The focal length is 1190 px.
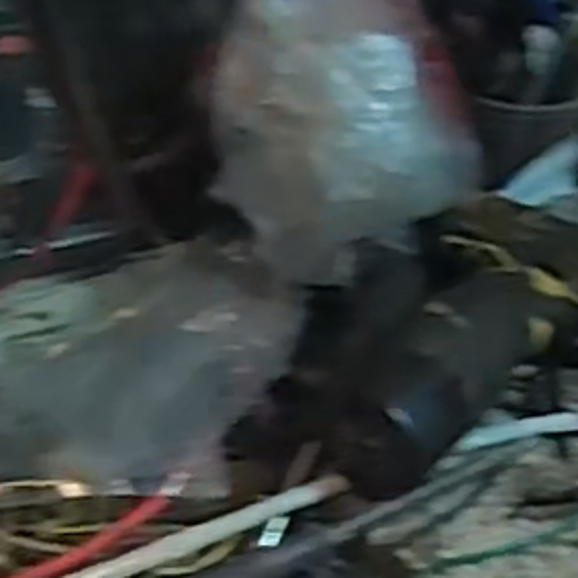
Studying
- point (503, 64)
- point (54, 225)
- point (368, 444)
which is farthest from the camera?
point (503, 64)

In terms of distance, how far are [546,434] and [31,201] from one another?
25.3 cm

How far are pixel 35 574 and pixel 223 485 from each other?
0.261ft

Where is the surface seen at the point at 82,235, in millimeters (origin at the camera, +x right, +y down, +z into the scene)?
(-94, -24, 553)

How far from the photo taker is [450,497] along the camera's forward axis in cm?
47.9

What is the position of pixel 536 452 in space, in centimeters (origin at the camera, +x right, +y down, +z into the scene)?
(10.6, 7.0, 50.6)

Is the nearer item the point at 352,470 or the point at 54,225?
the point at 352,470

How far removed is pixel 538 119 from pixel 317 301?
172mm

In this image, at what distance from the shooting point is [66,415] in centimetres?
50.5

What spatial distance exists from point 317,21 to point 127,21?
14.7 centimetres

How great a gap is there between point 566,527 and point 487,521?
32 millimetres

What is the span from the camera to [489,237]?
1.836ft

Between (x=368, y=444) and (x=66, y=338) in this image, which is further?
(x=66, y=338)

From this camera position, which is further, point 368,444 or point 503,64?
point 503,64

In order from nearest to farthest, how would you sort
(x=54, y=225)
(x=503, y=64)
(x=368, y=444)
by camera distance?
(x=368, y=444)
(x=54, y=225)
(x=503, y=64)

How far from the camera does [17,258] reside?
21.17 inches

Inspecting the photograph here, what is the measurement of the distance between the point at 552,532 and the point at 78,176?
0.861 ft

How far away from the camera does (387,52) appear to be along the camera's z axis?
497mm

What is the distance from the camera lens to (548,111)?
649 millimetres

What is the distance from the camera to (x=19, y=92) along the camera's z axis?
1.878ft

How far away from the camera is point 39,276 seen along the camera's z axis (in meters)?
0.552

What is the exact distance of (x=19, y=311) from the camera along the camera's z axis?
1.843 feet

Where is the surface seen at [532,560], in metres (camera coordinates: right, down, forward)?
(0.093, 0.104, 0.452)
